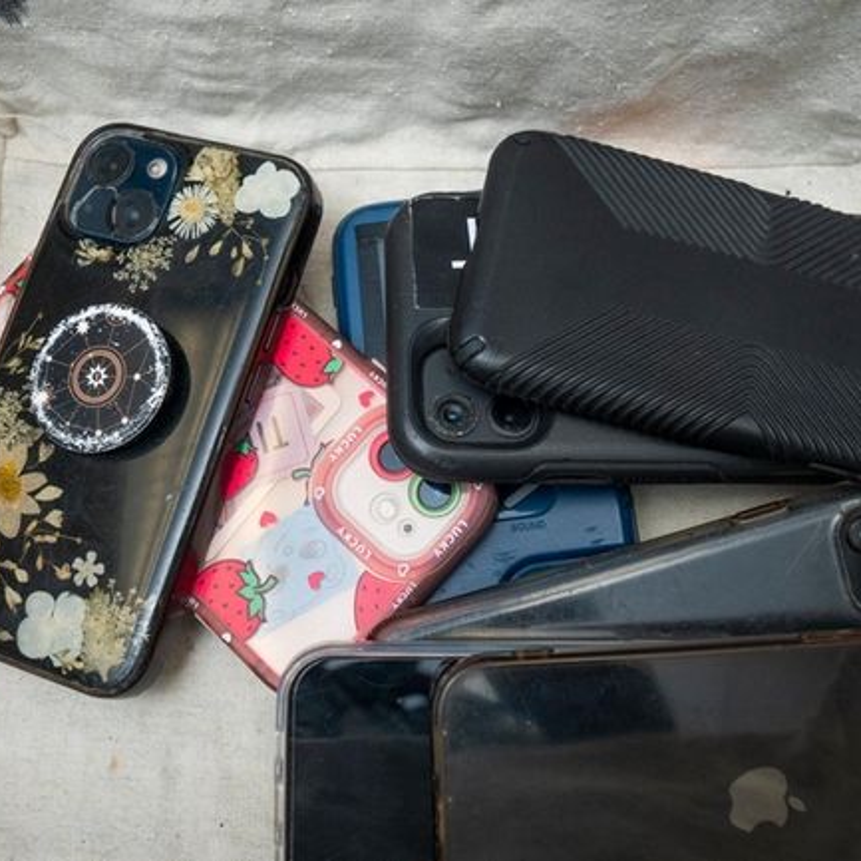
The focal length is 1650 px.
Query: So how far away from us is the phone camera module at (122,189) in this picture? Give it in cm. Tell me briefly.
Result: 45.3 centimetres.
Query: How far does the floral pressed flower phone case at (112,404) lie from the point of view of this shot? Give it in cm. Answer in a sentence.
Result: I'd estimate 43.5 centimetres.
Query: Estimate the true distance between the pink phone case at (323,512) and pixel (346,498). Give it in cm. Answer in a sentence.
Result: They're about 0.7 centimetres apart.
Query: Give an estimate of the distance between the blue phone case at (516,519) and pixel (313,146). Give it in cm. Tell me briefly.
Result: Looks like 12.4 centimetres.
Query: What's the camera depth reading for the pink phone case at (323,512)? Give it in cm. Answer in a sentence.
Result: The depth is 44.7 centimetres.
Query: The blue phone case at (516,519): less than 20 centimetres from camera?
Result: No.
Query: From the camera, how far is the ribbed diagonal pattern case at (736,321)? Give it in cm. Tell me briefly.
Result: 42.2 centimetres from the camera.
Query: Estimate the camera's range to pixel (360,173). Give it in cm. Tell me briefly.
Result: Approximately 48.3 centimetres.
